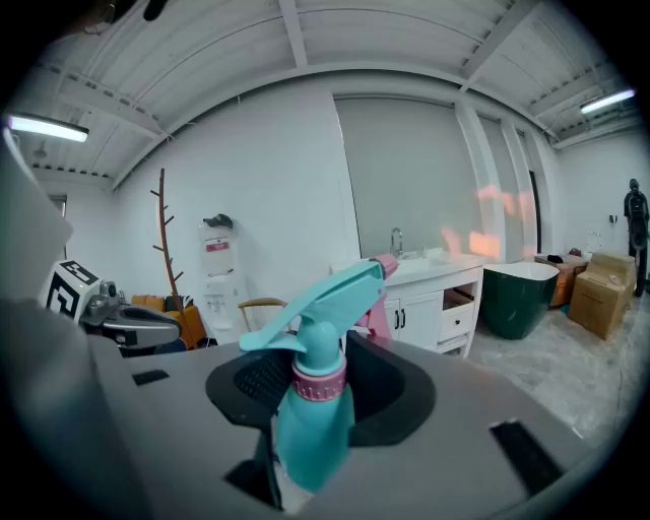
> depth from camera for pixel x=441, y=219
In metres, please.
1.35m
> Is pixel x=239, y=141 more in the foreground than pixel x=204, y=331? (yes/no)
yes
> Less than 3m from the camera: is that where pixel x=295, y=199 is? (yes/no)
yes
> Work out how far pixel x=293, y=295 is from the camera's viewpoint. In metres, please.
1.31m
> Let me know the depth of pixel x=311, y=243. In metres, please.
1.26m
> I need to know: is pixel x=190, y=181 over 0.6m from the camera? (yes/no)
yes
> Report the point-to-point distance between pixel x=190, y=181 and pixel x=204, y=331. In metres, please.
1.70m
